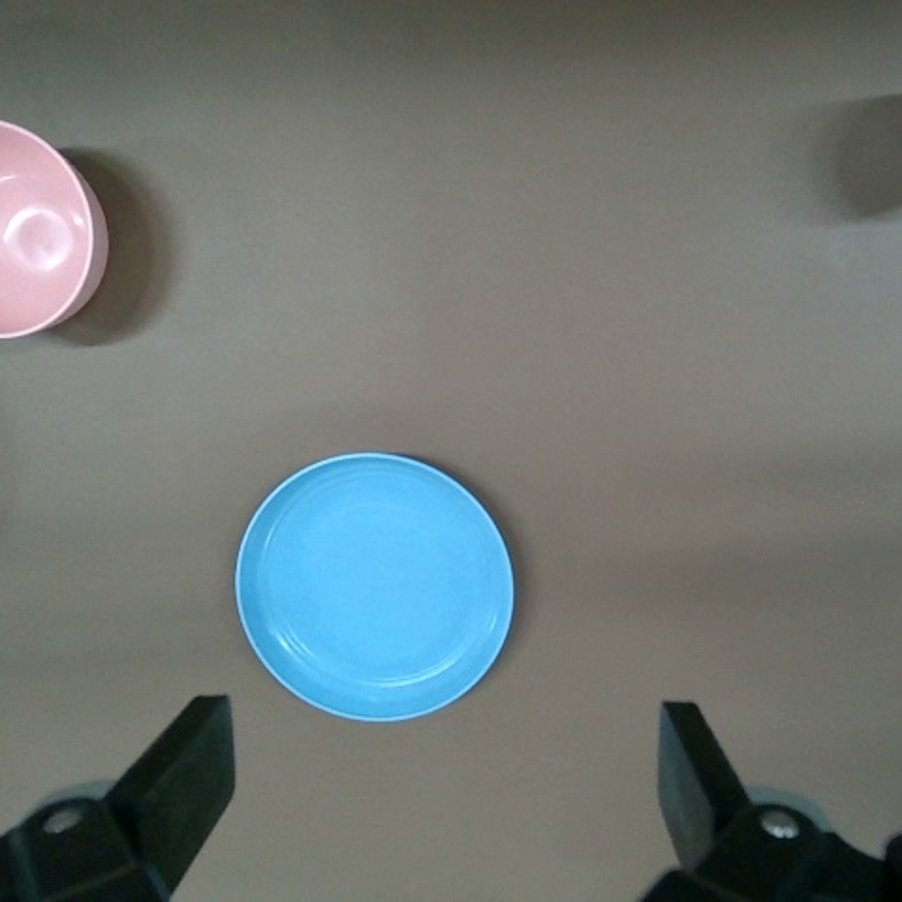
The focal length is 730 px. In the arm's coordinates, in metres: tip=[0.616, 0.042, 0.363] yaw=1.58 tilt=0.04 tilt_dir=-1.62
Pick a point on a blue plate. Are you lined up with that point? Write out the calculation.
Blue plate: at (373, 564)
Going straight down, the gripper lands at: (502, 479)
Error right in the picture ≈ -0.097 m
Error up in the picture ≈ -0.062 m
Picture right, in the arm's axes = (cos(yaw), sin(yaw)) = (cos(1.58), sin(1.58)) = (-0.009, 1.000)
Picture up, in the arm's axes = (-sin(yaw), cos(yaw)) = (-1.000, -0.009)
Move = error right * picture right + error up * picture up = -0.097 * (-0.009, 1.000) + (-0.062) * (-1.000, -0.009) = (0.063, -0.096) m
Goal = tip + move = (0.616, 0.042) + (0.063, -0.096) = (0.679, -0.054) m
Distance to move = sqrt(0.063^2 + (-0.096)^2) = 0.115 m
Lined up (within 0.02 m)? 0.115 >= 0.02, so no
